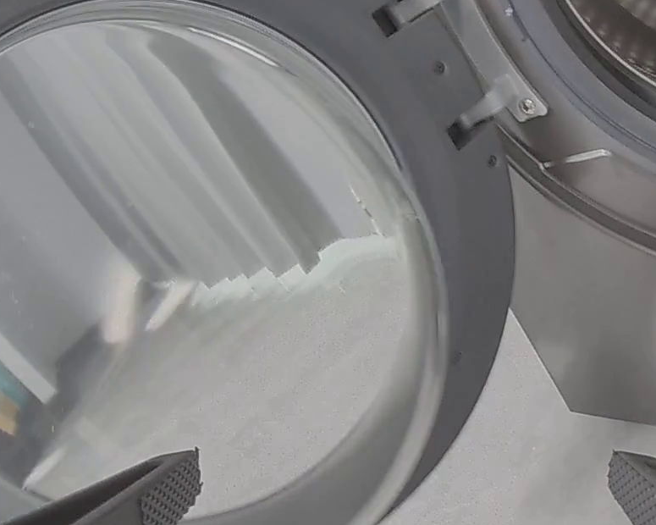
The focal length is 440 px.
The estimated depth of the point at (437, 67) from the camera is 0.234 metres.
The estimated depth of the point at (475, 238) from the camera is 0.265 metres.
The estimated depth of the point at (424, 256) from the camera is 0.259 metres.
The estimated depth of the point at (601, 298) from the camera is 0.328 metres.
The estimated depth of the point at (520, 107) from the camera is 0.268 metres.
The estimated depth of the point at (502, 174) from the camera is 0.257 metres.
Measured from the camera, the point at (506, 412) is 0.582 metres away.
